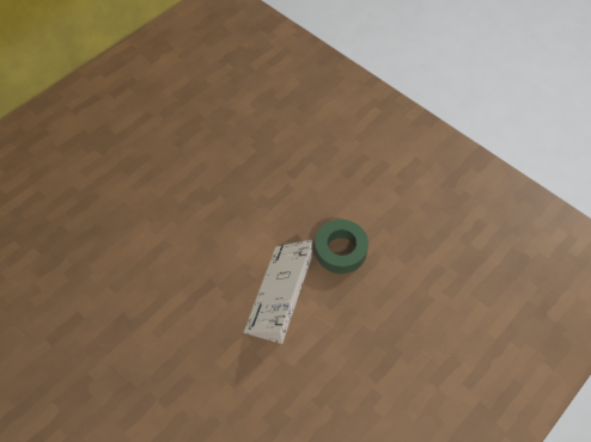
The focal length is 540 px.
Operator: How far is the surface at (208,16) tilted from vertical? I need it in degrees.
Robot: 90
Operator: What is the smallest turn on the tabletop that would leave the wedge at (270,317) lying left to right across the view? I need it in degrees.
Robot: 72
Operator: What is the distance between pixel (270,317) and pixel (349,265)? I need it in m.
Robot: 0.101
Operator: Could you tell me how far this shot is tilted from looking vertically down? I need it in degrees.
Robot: 31
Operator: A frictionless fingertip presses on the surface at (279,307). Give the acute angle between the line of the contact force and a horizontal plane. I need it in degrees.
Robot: 47
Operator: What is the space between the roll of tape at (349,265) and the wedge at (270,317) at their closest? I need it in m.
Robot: 0.005
